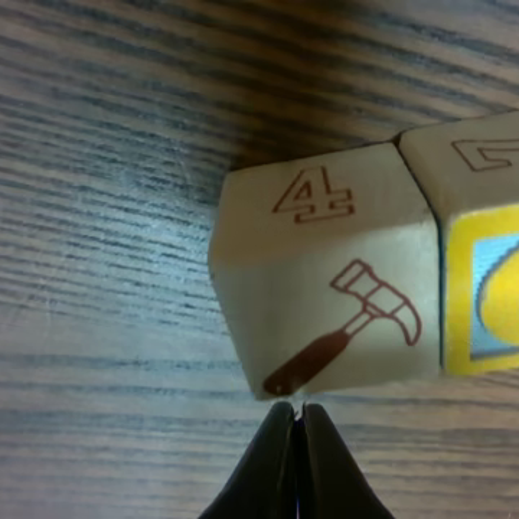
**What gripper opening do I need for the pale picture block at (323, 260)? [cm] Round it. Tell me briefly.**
Edge to edge, the pale picture block at (323, 260) spans 3 centimetres.

